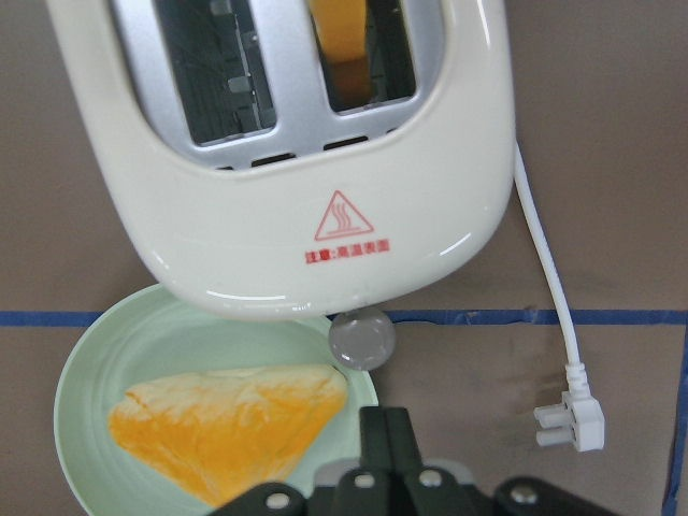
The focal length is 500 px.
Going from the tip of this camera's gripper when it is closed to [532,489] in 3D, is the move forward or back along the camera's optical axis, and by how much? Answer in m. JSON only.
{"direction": "back", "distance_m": 0.056}

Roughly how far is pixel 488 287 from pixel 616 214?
3.55 inches

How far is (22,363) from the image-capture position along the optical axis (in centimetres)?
32.1

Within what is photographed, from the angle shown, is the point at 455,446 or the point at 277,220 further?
the point at 455,446

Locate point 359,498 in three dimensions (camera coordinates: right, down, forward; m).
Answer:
(0.003, 0.052, 0.107)

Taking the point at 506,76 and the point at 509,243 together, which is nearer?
the point at 506,76

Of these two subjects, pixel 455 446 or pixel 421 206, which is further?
pixel 455 446

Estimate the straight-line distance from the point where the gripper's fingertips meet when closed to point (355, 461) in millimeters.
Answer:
27

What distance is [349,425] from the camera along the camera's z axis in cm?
32.2

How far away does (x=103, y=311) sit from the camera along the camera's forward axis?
31.6cm

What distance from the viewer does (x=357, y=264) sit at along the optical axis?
15.0 centimetres

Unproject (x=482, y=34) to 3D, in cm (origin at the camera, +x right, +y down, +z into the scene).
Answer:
(3.8, -6.3, 14.1)

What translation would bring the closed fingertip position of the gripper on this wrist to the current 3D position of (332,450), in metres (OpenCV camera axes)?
(-0.021, 0.069, 0.167)

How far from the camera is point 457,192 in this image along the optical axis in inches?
5.82

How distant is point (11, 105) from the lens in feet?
0.96

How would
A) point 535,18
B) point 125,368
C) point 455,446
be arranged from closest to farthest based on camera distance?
point 535,18, point 125,368, point 455,446

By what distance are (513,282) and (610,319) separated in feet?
0.23

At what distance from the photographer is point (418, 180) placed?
14.6 centimetres

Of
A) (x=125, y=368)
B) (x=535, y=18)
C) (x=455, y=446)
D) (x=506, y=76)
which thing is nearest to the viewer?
(x=506, y=76)

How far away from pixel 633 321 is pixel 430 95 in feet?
0.84

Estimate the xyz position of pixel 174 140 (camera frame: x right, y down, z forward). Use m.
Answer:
(-0.050, -0.035, 0.147)

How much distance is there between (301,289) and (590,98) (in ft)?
0.79

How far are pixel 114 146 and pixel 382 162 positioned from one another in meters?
0.08

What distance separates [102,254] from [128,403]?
0.09 m

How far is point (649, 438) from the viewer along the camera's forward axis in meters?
0.34

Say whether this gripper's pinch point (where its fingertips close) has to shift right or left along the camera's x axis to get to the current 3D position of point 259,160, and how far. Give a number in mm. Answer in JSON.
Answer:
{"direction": "left", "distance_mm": 37}

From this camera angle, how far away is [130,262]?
1.019 ft
